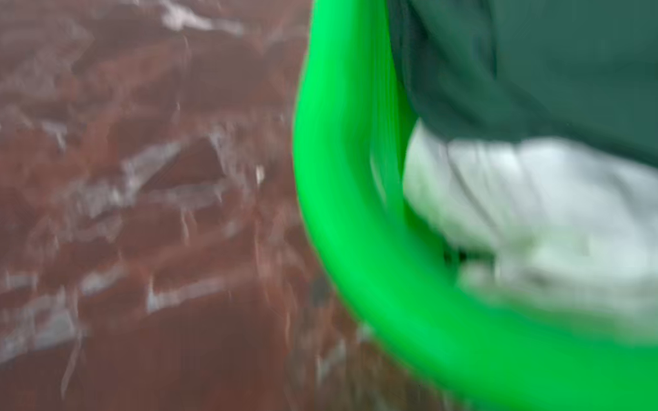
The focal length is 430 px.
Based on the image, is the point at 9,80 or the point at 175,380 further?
the point at 9,80

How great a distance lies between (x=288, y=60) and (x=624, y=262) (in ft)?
0.751

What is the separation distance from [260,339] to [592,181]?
14.7cm

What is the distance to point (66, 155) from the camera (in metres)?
0.250

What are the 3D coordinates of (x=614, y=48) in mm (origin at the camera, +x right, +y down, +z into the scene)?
(97, -50, 138)

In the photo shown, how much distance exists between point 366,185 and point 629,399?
2.27 inches

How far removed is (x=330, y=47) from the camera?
0.392ft

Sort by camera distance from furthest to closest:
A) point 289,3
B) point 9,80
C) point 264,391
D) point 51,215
point 289,3 → point 9,80 → point 51,215 → point 264,391

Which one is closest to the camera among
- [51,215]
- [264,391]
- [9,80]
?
[264,391]

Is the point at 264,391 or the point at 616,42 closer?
the point at 616,42

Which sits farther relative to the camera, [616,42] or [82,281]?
[82,281]

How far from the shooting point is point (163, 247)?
8.16 inches

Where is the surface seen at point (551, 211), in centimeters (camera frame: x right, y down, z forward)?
(8.9, 0.2, 16.6)

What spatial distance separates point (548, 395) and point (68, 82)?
0.313 meters

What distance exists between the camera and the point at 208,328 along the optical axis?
18.2 centimetres

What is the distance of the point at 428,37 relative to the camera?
0.650 feet

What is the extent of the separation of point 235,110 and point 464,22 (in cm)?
14.4

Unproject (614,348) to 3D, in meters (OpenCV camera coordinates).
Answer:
(0.046, 0.022, 0.067)

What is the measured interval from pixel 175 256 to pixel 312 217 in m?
0.133

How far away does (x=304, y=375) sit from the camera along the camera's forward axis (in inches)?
6.56

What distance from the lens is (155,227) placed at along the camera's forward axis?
215 millimetres

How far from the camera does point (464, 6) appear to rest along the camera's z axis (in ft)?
0.565

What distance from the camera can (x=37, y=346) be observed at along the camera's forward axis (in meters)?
0.184
